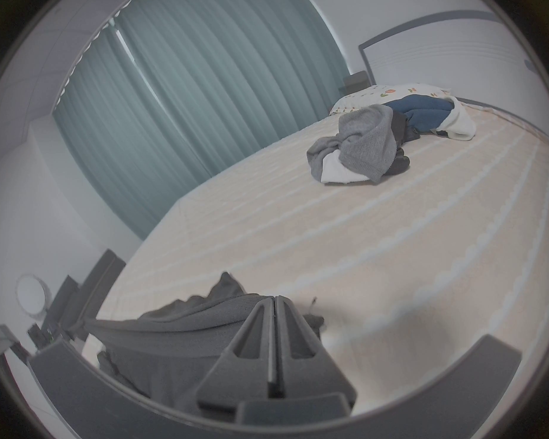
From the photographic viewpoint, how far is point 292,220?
0.960ft

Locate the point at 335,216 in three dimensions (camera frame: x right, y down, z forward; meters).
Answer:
(0.103, -0.005, 0.250)

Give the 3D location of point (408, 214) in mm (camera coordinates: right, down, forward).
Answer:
(195, -7, 180)

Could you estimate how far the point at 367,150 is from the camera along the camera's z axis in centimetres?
23.3

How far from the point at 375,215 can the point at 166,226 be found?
947 millimetres

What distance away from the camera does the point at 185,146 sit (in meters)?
1.295

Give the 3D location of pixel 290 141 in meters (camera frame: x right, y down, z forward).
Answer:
(0.097, -0.450, 0.831)

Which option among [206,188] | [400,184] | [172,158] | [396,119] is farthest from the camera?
[172,158]

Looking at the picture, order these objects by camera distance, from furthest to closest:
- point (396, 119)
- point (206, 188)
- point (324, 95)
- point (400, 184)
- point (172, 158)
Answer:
point (172, 158)
point (324, 95)
point (206, 188)
point (396, 119)
point (400, 184)

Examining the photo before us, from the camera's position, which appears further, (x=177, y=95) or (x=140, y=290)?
(x=177, y=95)

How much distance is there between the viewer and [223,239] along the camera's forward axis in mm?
361

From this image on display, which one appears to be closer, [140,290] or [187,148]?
[140,290]

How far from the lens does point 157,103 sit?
3.239 feet

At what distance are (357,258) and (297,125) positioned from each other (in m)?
1.479

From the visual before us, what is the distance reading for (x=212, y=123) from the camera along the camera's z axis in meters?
1.209

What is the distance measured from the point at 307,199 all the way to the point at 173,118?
157.5 cm

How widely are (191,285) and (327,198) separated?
1.086 feet

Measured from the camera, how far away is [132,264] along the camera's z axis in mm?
616

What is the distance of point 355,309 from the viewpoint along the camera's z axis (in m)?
0.136

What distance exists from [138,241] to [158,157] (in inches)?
56.40

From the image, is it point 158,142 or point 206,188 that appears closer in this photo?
point 206,188

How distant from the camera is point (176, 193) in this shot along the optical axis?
1.583 m

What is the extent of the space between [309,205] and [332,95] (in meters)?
1.525
